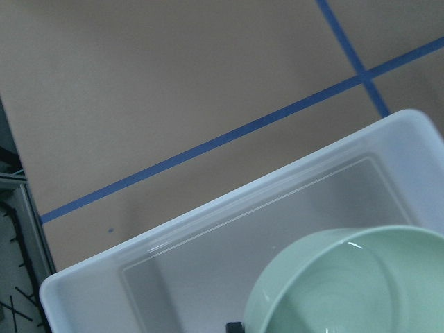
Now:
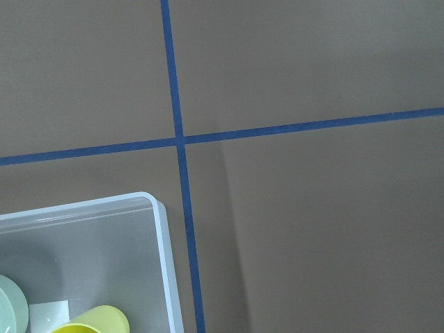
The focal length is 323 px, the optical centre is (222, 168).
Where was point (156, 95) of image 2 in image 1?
[317, 37]
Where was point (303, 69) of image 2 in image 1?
out of view
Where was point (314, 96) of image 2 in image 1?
out of view
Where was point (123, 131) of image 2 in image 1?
[295, 88]
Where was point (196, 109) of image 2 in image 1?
[370, 36]
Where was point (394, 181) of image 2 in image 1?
out of view
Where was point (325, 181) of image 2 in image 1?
out of view
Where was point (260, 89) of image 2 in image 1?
out of view
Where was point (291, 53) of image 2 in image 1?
out of view
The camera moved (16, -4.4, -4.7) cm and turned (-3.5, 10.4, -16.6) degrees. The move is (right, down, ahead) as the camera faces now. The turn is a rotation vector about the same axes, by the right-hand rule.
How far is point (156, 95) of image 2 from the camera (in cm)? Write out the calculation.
In image 1: (317, 37)
Lens distortion: small
Without the rotation = (317, 37) rotated by (3.5, -10.4, 16.6) degrees = (293, 44)
Parallax in x = 293 − 156 = 137 px
Pixels from centre = 293 − 222 = 71 px
Depth = (focal length × move right − pixels from centre × move ahead) / parallax = (323 × 16 − 71 × (-4.7)) / 137 = (5168 − (-333.7)) / 137 = 5501.7 / 137 = 40.2 cm
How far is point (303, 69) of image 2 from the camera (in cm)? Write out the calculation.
In image 1: out of view, so can't triangulate
Estimated depth ≈ 40.7 cm
